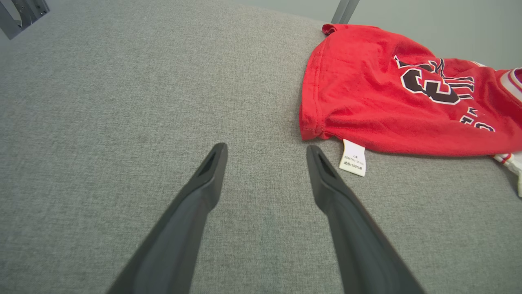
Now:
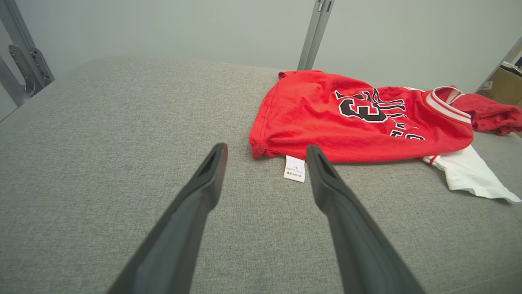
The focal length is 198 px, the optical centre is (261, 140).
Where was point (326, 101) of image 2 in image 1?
[384, 69]
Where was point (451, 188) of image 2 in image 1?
[520, 194]
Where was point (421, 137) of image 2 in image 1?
[490, 128]
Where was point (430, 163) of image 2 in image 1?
[501, 162]
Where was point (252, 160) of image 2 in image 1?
[299, 141]
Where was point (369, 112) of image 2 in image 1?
[439, 90]
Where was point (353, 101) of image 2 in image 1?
[420, 73]
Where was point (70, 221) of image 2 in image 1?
[68, 210]
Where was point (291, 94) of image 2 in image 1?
[347, 55]
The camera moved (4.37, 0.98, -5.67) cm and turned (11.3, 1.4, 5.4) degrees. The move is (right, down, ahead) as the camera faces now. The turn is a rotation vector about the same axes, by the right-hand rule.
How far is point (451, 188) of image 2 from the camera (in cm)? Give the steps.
Match in image 1: (520, 194)
Lens distortion: too large to triangulate
Depth ≈ 25.5 cm
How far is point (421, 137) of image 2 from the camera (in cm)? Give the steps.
Match in image 1: (490, 128)
Lens distortion: too large to triangulate
Depth ≈ 31.7 cm
